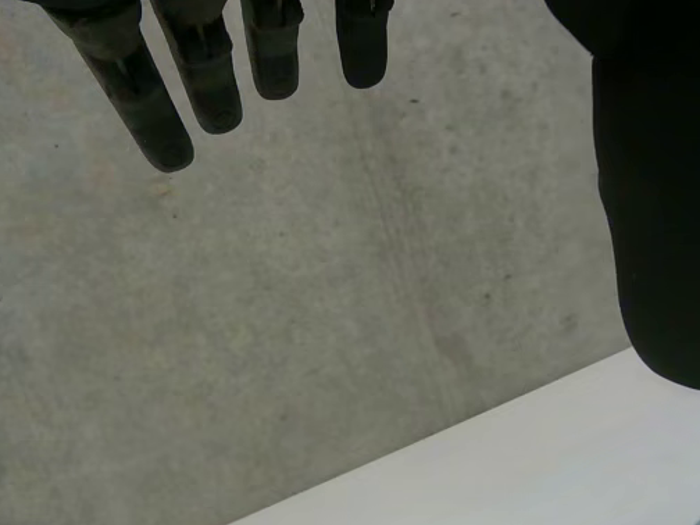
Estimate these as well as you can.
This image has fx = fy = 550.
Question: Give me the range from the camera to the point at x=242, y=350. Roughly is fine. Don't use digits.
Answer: sixty-seven centimetres

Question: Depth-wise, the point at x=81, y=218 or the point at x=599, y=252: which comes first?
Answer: the point at x=81, y=218

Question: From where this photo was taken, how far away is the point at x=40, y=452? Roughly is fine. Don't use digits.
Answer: sixty-two centimetres

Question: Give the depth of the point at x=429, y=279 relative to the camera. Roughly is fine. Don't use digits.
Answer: seventy-one centimetres

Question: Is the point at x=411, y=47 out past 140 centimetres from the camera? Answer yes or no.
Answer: no

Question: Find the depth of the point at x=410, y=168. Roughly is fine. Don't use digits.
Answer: seventy centimetres

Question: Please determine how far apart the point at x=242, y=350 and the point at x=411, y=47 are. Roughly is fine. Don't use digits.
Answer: forty-three centimetres

